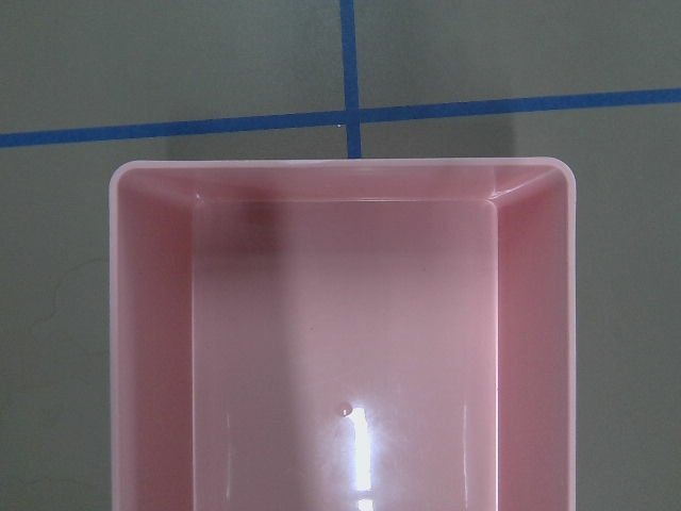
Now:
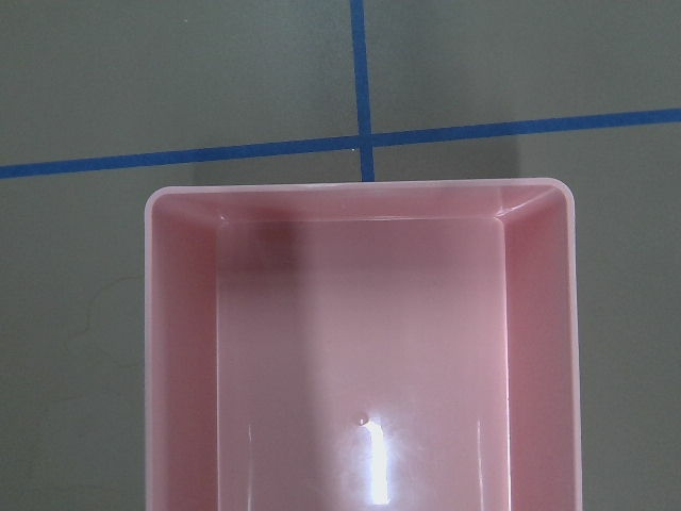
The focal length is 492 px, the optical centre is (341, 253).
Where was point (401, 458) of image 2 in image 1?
[386, 450]
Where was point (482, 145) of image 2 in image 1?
[476, 123]
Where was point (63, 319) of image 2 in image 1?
[27, 303]
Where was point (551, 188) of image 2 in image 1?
[551, 169]
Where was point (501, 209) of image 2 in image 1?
[495, 191]
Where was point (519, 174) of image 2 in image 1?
[515, 153]
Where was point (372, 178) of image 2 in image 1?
[359, 155]
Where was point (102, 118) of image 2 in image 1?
[68, 87]
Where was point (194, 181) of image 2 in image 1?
[168, 156]
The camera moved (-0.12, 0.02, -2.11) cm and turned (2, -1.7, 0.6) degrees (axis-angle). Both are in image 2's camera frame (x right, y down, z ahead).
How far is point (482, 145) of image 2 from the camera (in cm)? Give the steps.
In image 1: (476, 123)
Lens distortion: small
With the camera's turn undone = (476, 123) rotated by (-2, 1.7, -0.6) degrees = (489, 139)
Disparity in x = 489 - 482 = 7 px, too small to triangulate
Estimated depth ≈ 38.1 cm
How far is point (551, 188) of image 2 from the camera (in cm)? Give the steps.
In image 1: (551, 169)
Lens distortion: small
With the camera's turn undone = (551, 169) rotated by (-2, 1.7, -0.6) degrees = (566, 183)
Disparity in x = 566 - 551 = 15 px
Pixels from centre = 566 - 341 = 225 px
Depth = (focal length · move right - pixels from centre · move ahead) / disparity = (492 · (-0.12) - 225 · (-2.11)) / 15 = (-59.04 - (-474.75)) / 15 = 415.71 / 15 = 27.7 cm
